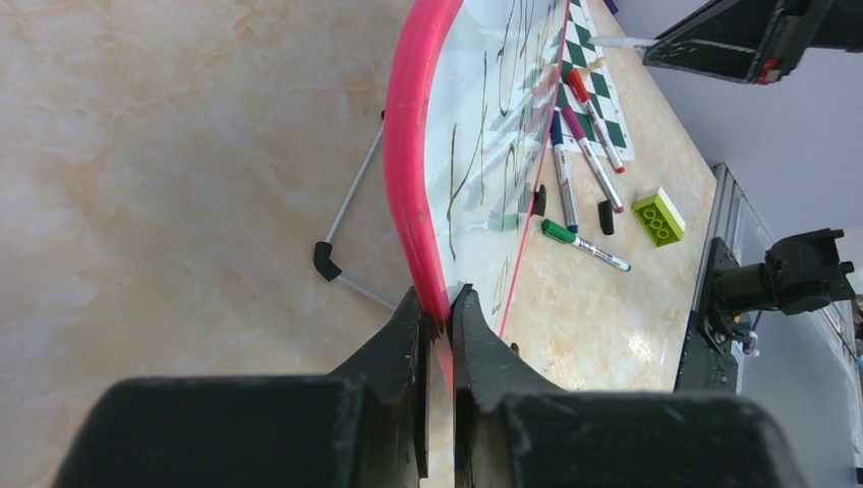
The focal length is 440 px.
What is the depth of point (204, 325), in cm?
23.1
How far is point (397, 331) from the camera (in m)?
0.104
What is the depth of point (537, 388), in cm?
7.6
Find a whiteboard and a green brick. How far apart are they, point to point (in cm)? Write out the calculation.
Whiteboard: pixel (412, 153), depth ≈ 7.7 cm
Green brick: pixel (657, 217), depth ≈ 54.5 cm
Difference in the image plane ≈ 27.8 cm
Depth difference = 54.5 − 7.7 = 46.8 cm
Straight-line distance = √(difference in the image plane² + depth difference²) = √(27.8² + 46.8²) = 54.4 cm
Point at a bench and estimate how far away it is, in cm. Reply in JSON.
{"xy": [152, 153], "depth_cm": 24.0}
